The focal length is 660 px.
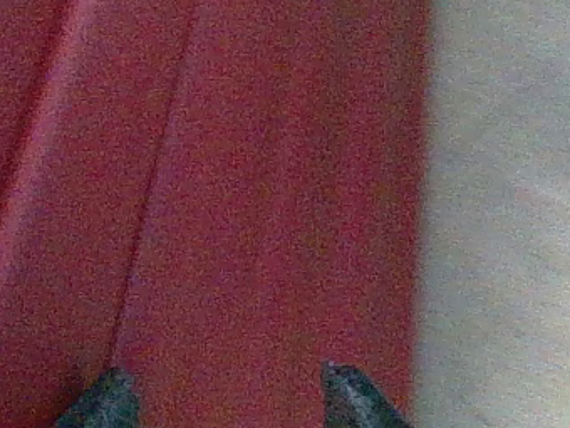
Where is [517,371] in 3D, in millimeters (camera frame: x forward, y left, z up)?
(183, -61, -41)

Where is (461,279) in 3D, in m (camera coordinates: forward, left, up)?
(0.200, -0.051, -0.019)

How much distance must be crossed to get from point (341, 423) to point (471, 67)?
0.166 m

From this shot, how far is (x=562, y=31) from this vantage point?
0.207 metres

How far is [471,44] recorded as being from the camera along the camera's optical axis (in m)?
0.226

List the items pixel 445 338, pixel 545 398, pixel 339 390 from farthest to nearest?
pixel 445 338 → pixel 545 398 → pixel 339 390

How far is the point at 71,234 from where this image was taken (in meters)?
0.105

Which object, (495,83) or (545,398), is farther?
(495,83)

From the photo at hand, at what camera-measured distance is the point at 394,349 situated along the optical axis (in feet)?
0.633

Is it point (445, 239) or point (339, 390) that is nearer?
point (339, 390)

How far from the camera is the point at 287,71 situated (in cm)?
16.1

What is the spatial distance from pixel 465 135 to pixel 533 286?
0.054m

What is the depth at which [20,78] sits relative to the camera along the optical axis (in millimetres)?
101

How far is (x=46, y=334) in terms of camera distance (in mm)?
100

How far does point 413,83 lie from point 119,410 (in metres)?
0.162

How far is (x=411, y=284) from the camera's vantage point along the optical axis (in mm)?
205

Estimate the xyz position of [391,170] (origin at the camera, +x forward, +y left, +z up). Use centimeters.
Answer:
(20.1, -3.2, 1.3)

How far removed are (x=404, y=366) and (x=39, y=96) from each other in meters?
0.134

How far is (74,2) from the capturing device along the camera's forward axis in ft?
0.361

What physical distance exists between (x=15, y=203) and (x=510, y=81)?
16.5 centimetres

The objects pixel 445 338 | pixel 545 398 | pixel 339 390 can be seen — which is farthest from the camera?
pixel 445 338
